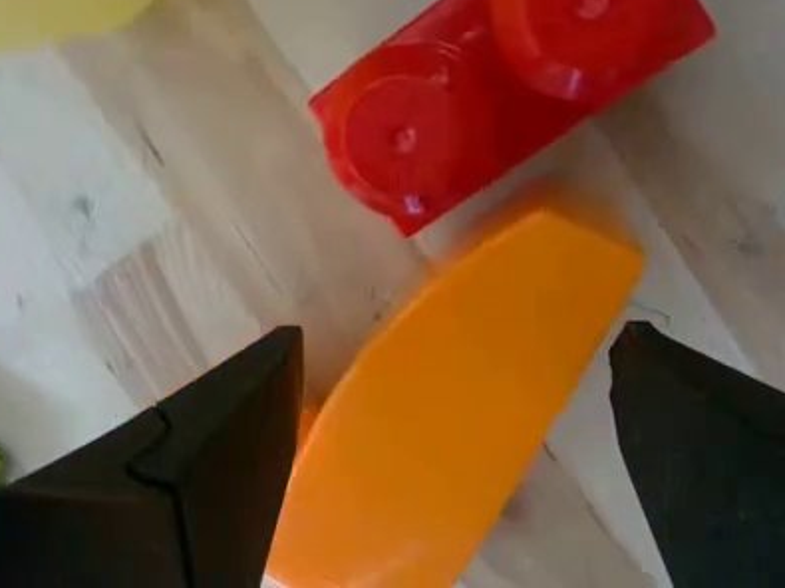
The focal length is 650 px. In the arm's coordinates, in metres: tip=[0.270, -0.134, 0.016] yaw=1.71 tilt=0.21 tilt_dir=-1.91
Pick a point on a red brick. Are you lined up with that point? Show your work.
Red brick: pixel (517, 42)
Where the gripper would land: (453, 347)
Offset right in the image ≈ 0.009 m
Offset up in the image ≈ 0.049 m
Image right, in the arm's axes = (cos(yaw), sin(yaw)) = (cos(1.71), sin(1.71)) = (-0.139, 0.990)
Image up, in the arm's axes = (-sin(yaw), cos(yaw)) = (-0.990, -0.139)
Move = offset right × image right + offset up × image up = 0.009 × (-0.139, 0.990) + 0.049 × (-0.990, -0.139) = (-0.050, 0.002) m
New position = tip + move = (0.270, -0.134) + (-0.050, 0.002) = (0.220, -0.132) m
Length of the move = √((-0.050)² + 0.002²) = 0.050 m
Lined up (within 0.02 m)? 0.050 ≥ 0.02, so no
